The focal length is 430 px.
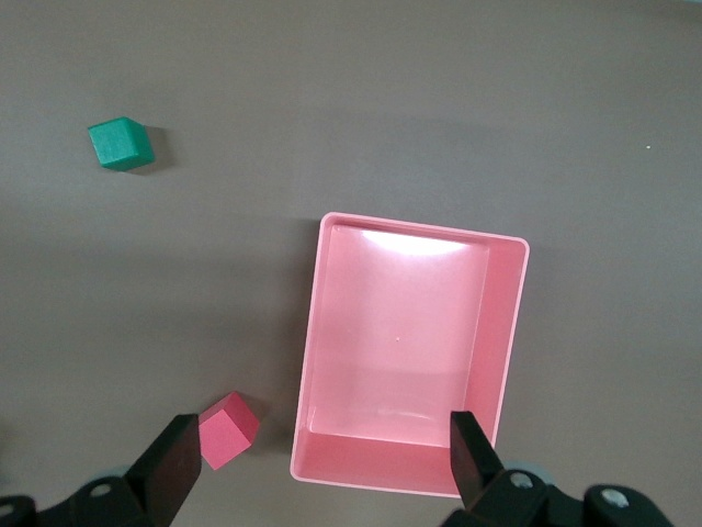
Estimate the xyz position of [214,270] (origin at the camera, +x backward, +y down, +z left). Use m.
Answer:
(-0.573, 0.007, 0.188)

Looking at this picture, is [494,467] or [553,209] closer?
[494,467]

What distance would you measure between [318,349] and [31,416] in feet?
1.354

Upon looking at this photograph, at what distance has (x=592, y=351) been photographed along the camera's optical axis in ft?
1.956

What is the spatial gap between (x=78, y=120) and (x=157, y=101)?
10.6 centimetres

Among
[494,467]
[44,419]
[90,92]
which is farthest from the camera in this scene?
[44,419]

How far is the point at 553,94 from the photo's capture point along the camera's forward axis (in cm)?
56.0

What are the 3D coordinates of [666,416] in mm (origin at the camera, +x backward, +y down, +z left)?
(-608, 219, -453)

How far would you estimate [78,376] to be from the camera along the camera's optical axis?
583 mm

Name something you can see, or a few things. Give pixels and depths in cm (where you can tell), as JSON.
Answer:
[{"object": "tray", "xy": [313, 351]}, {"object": "green cube", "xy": [119, 145], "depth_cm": 50.8}, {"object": "red cube", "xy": [227, 428], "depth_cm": 53.1}]

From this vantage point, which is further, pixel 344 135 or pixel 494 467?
pixel 344 135

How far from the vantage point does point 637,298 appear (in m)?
0.590

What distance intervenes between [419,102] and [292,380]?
0.413 meters

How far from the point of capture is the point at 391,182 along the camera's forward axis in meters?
0.567

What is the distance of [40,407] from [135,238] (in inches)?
10.87

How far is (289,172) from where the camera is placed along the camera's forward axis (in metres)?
0.563

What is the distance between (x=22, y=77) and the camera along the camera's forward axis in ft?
1.779

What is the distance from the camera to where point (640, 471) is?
0.616 meters
